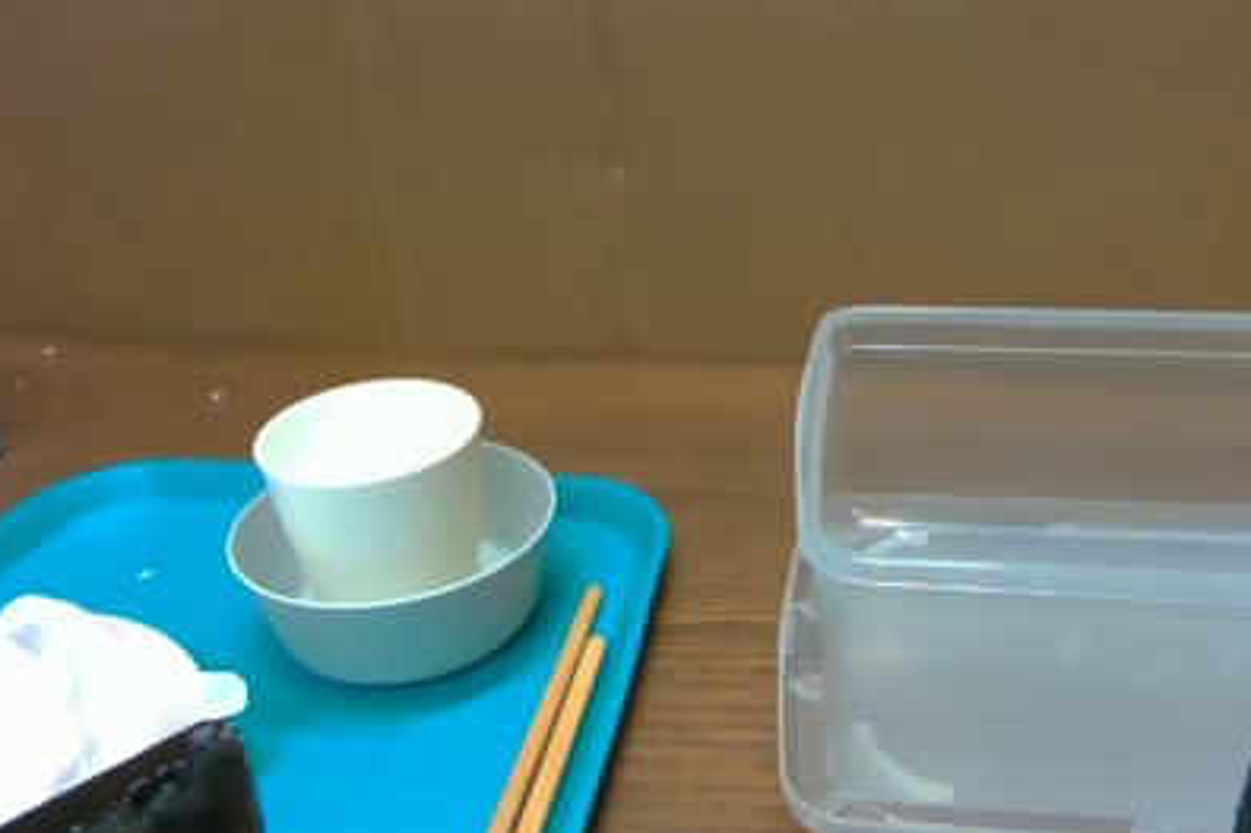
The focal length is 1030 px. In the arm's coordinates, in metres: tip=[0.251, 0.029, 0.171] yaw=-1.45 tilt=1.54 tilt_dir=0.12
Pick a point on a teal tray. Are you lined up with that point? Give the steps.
Teal tray: pixel (150, 568)
Spot straight below the gripper: below the picture
Error right in the picture ≈ -0.259 m
Error up in the picture ≈ 0.291 m
Picture right, in the arm's axes = (cos(yaw), sin(yaw)) = (cos(-1.45), sin(-1.45)) = (0.121, -0.993)
Picture up, in the arm's axes = (-sin(yaw), cos(yaw)) = (0.993, 0.121)
Move = error right × picture right + error up × picture up = -0.259 × (0.121, -0.993) + 0.291 × (0.993, 0.121) = (0.258, 0.292) m
Target = tip + move = (0.251, 0.029) + (0.258, 0.292) = (0.509, 0.321) m
Length of the move = √(0.258² + 0.292²) = 0.390 m
Lined up (within 0.02 m)? 0.390 ≥ 0.02, so no
